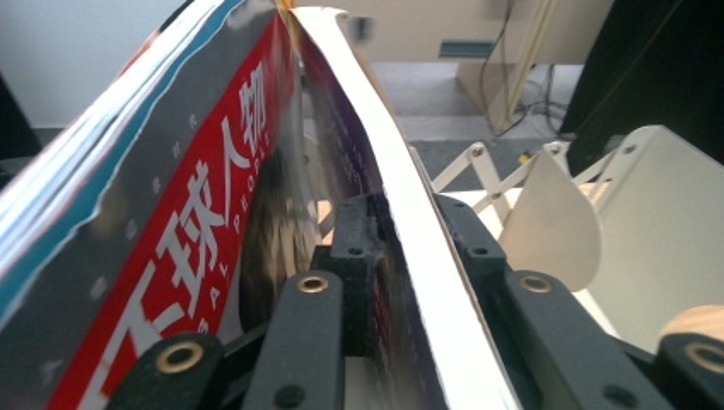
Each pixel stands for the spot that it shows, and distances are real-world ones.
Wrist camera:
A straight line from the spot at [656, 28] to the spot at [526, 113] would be 0.75 m long.
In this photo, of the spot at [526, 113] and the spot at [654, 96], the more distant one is the spot at [526, 113].
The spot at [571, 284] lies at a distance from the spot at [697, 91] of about 1.46 m.
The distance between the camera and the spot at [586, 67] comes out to 1.26 m.
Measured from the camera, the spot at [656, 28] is 1.12 m away.
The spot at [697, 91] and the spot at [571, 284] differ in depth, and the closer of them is the spot at [571, 284].
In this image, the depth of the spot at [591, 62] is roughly 1.24 m.
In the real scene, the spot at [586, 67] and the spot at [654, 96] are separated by 0.26 m, point to point.
